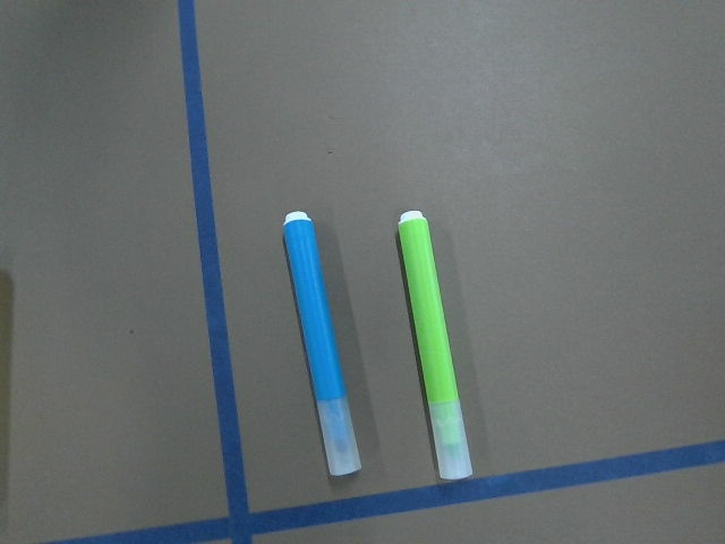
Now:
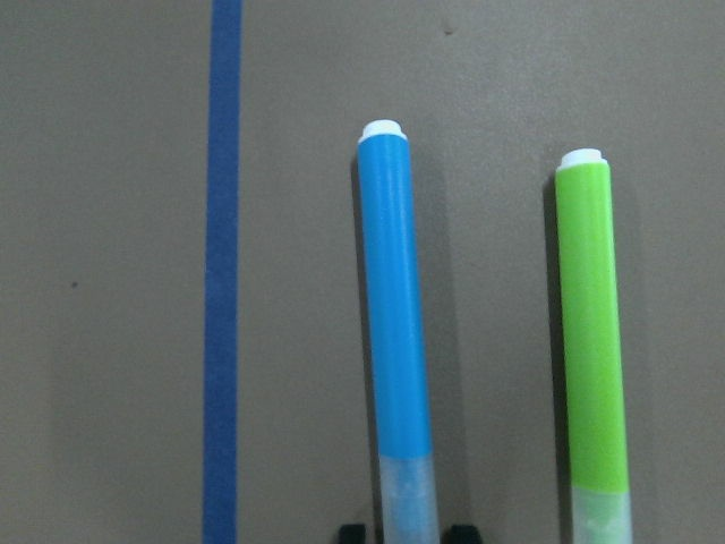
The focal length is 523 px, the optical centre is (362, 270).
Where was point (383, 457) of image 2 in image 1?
[318, 401]
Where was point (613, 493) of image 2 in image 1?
[446, 401]
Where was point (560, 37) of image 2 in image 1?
[395, 146]
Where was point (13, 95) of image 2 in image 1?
[79, 226]
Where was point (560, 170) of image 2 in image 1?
[399, 225]
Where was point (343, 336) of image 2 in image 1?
[290, 338]
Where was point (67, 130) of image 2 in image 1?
[114, 242]
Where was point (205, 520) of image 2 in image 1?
[224, 455]
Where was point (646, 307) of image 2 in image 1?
[462, 296]
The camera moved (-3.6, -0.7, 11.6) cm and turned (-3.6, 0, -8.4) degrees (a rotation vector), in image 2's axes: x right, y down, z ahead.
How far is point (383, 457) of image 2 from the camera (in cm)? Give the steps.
Same point in image 1: (318, 401)
Lens distortion: small
With the camera's turn undone = (318, 401) rotated by (3.6, 0, 8.4) degrees = (303, 359)
Parallax in y = 359 - 457 = -98 px
Pixels from centre = 359 - 270 = 89 px
Depth = (focal length · move down - pixels from centre · move ahead) / parallax = (523 · (-0.7) - 89 · 11.6) / (-98) = (-366.1 - 1032.4) / (-98) = -1398.5 / (-98) = 14.3 cm
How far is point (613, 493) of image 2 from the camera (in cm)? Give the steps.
Same point in image 1: (446, 401)
Lens distortion: small
With the camera's turn undone = (446, 401) rotated by (3.6, 0, 8.4) degrees = (427, 377)
Parallax in x = 427 - 613 = -186 px
Pixels from centre = 427 - 362 = 65 px
Depth = (focal length · move right - pixels from centre · move ahead) / parallax = (523 · (-3.6) - 65 · 11.6) / (-186) = (-1882.8 - 754) / (-186) = -2636.8 / (-186) = 14.2 cm
